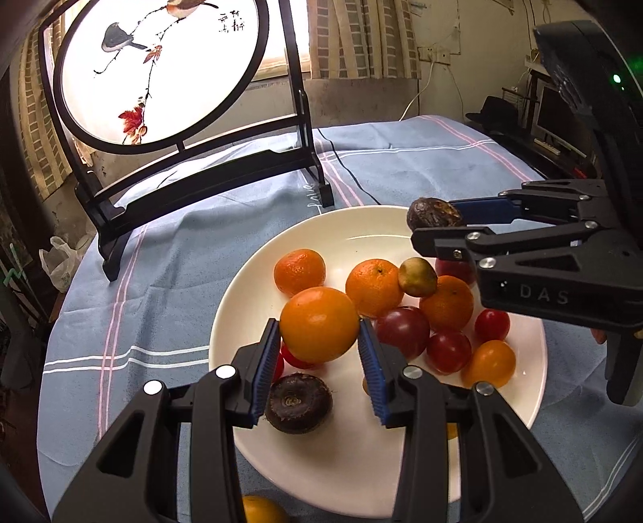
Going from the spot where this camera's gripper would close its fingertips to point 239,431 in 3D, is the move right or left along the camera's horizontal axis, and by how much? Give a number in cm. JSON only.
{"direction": "left", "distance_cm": 4.6}

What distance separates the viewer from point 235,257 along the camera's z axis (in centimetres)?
26.9

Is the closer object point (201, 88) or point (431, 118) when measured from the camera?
point (201, 88)

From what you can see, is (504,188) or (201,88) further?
(504,188)

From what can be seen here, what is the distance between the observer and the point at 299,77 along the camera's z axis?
0.248 metres

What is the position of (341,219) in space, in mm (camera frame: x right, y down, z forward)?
(23, -44, 239)

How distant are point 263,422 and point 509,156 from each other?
0.587 metres

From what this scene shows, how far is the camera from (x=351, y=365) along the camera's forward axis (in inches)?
6.54

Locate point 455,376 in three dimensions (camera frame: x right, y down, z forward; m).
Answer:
(0.098, 0.080, 0.143)

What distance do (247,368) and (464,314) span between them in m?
0.148

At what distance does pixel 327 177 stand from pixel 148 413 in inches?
14.43

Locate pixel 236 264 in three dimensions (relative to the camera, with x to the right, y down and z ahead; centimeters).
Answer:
(-8.9, 0.0, 26.0)

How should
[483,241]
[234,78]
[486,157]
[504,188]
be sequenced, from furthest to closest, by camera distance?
[486,157]
[504,188]
[234,78]
[483,241]

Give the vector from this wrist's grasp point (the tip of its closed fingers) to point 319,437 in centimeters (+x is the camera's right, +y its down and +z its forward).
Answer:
(0.1, 7.7, 0.1)

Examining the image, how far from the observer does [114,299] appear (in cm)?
23.8

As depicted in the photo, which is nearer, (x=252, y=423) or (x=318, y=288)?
(x=252, y=423)

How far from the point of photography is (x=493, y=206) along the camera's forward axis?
130mm

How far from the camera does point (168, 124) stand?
0.236 meters

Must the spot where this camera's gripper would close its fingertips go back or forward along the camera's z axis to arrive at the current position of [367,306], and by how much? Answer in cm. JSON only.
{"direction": "forward", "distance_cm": 4.1}

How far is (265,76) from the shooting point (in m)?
0.731

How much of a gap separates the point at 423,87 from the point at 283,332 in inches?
47.16

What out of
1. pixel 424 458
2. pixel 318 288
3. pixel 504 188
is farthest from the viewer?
pixel 504 188

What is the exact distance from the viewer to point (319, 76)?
66.7cm

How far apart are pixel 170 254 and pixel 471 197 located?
41.6 cm

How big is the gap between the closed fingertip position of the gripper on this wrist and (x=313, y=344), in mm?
28

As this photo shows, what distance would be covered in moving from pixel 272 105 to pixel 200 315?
0.913m

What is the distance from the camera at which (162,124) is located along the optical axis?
0.233m
